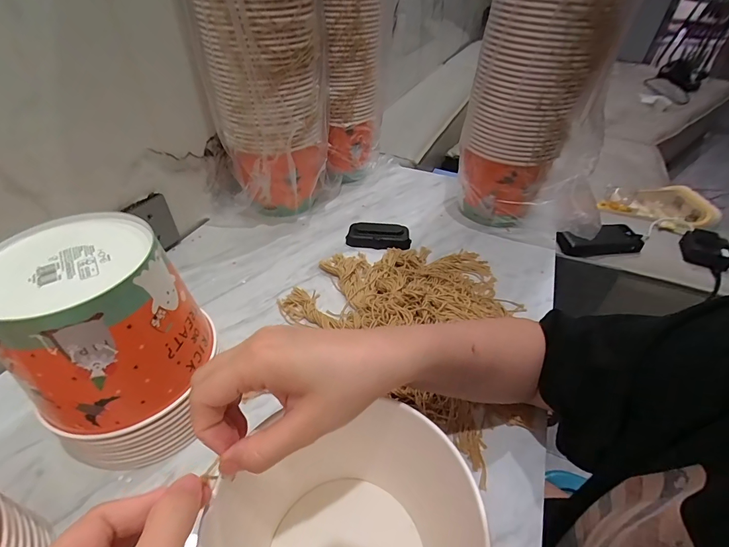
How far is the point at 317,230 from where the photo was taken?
651 mm

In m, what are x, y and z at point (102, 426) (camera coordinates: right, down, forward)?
(-0.222, 0.130, 0.313)

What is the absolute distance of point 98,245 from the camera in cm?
31.5

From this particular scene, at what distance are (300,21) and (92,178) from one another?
348 millimetres

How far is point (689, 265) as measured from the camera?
722mm

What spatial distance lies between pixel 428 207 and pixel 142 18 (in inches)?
20.51

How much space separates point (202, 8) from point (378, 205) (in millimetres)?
396

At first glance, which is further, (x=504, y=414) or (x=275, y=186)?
(x=275, y=186)

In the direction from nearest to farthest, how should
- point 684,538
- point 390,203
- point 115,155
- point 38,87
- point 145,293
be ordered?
point 684,538 < point 145,293 < point 38,87 < point 115,155 < point 390,203

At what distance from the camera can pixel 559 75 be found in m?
0.48

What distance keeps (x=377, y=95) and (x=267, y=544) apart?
681 millimetres

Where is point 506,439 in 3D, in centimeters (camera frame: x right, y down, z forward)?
(14.9, 17.5, 38.8)

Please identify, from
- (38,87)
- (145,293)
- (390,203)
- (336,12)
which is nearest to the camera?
(145,293)

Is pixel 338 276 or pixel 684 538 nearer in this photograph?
pixel 684 538

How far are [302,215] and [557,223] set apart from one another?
17.54 inches

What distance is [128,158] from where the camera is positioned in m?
0.52

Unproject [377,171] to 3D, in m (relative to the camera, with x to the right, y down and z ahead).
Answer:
(0.028, -0.219, 0.792)

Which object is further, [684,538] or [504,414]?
[504,414]

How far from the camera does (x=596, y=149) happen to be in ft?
1.92

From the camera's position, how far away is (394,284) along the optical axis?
1.701ft

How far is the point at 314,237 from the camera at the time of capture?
0.63 m

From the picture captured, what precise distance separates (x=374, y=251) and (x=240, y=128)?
0.928ft

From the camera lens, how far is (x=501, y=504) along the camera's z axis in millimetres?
343
